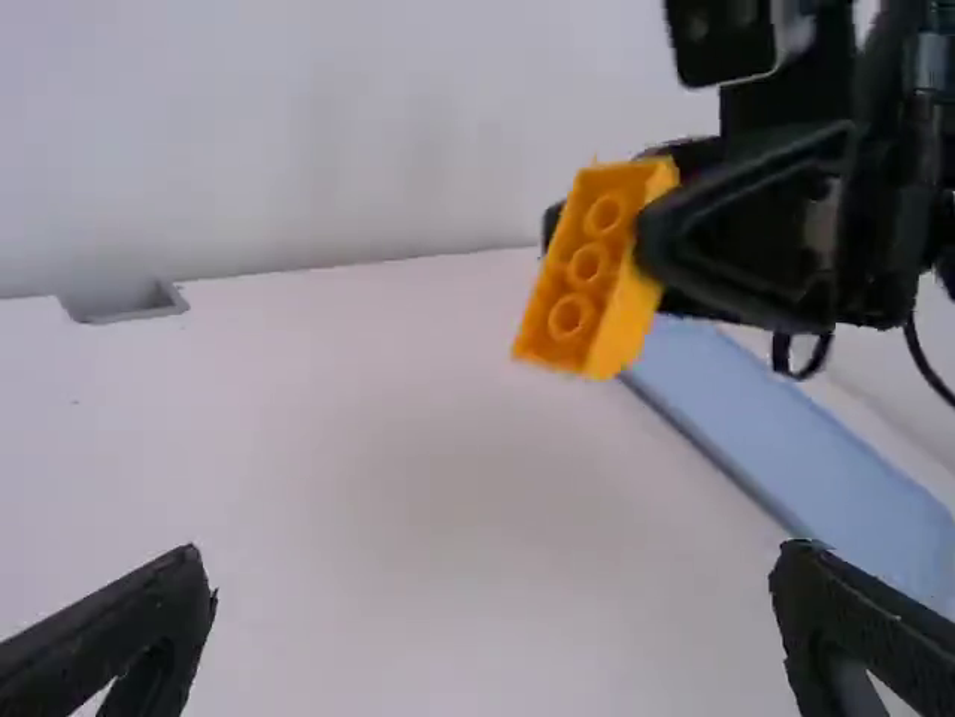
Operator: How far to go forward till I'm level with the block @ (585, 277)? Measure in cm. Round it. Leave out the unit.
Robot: 9
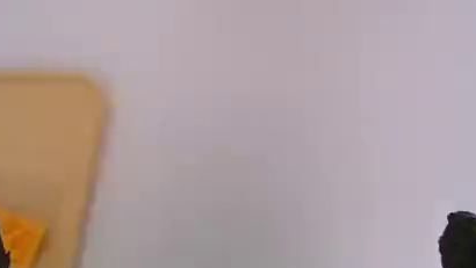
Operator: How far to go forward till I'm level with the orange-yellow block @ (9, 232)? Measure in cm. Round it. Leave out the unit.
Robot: 15
